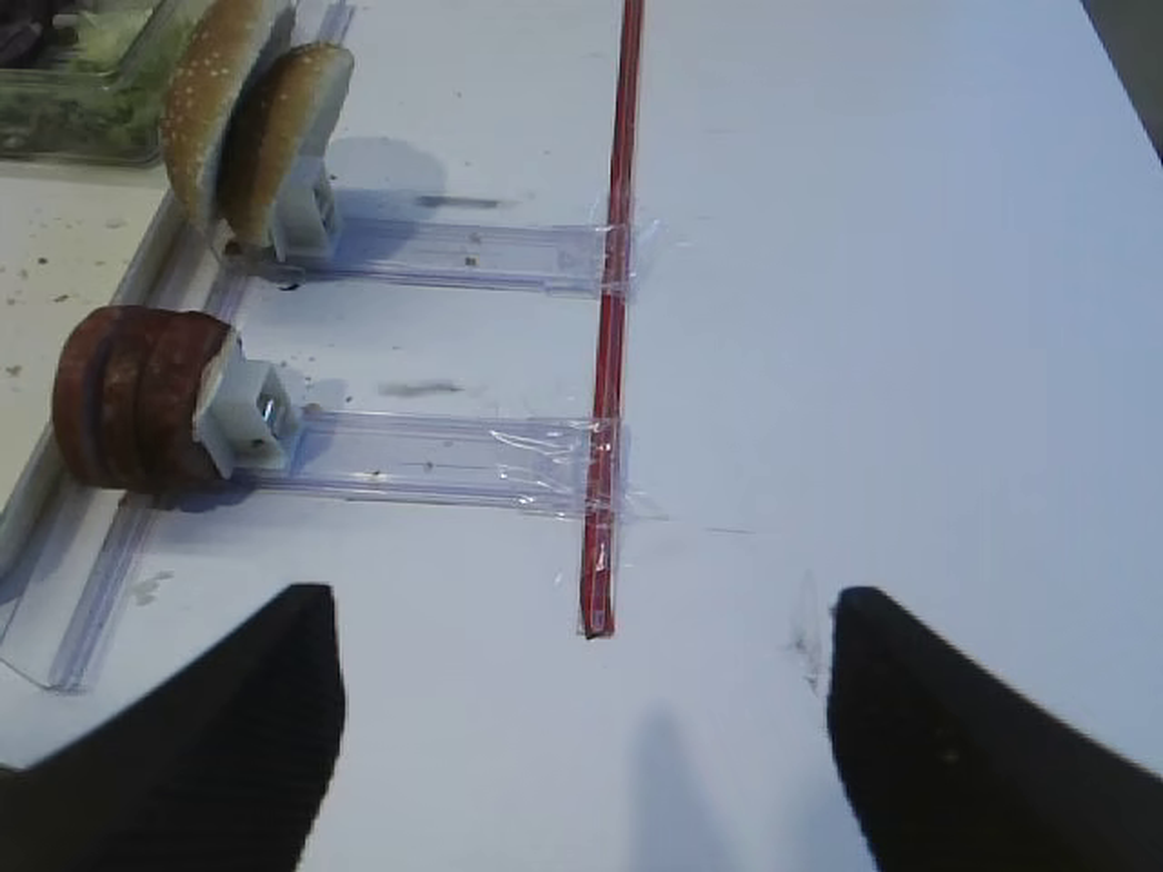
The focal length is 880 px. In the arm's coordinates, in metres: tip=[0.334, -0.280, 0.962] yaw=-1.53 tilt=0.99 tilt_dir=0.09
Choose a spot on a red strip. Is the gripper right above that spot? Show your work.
Red strip: pixel (611, 327)
Going straight down, the gripper lands at: (619, 856)
Error right in the image: about 0.000 m
Error up in the image: about 0.202 m
Image right, in the arm's axes = (cos(yaw), sin(yaw)) = (cos(-1.53), sin(-1.53)) = (0.041, -0.999)
Image up, in the arm's axes = (-sin(yaw), cos(yaw)) = (0.999, 0.041)
Move = error right * image right + error up * image up = 0.000 * (0.041, -0.999) + 0.202 * (0.999, 0.041) = (0.202, 0.008) m
New position = tip + move = (0.334, -0.280) + (0.202, 0.008) = (0.536, -0.272) m
Distance to move = sqrt(0.202^2 + 0.008^2) = 0.202 m
Lined up (within 0.02 m)? 0.202 >= 0.02, so no
